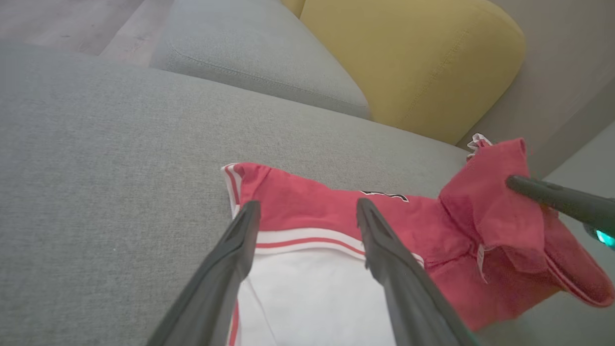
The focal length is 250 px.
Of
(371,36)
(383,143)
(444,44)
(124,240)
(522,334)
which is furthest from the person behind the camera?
(371,36)

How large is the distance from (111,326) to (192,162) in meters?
0.134

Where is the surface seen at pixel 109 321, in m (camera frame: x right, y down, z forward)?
(-0.106, 0.079, 0.121)

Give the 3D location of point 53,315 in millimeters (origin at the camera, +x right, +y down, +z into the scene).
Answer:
(-131, 73, 113)

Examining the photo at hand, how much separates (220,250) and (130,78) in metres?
0.318

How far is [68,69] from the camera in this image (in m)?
0.263

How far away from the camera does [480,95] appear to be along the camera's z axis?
2.239ft

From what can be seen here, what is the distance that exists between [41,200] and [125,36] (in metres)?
1.426

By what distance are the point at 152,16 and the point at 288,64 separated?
1.438m

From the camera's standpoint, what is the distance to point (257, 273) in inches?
6.32

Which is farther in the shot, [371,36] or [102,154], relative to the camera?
[371,36]

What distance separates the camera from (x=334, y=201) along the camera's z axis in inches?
8.73

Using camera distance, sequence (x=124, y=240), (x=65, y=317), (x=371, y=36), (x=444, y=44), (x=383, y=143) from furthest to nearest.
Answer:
(x=371, y=36), (x=444, y=44), (x=383, y=143), (x=124, y=240), (x=65, y=317)

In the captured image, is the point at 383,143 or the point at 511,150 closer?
the point at 511,150

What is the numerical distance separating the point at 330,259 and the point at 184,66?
1.618 ft

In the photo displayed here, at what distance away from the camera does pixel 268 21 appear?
809 millimetres

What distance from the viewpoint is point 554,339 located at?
25.6 cm

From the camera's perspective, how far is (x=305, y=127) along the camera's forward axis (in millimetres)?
346

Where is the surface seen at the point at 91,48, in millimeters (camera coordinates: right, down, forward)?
(-899, -522, 995)

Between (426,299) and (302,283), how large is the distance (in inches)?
4.73

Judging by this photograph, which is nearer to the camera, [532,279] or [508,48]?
[532,279]

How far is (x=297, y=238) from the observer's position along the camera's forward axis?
0.186 m

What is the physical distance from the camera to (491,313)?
7.72 inches
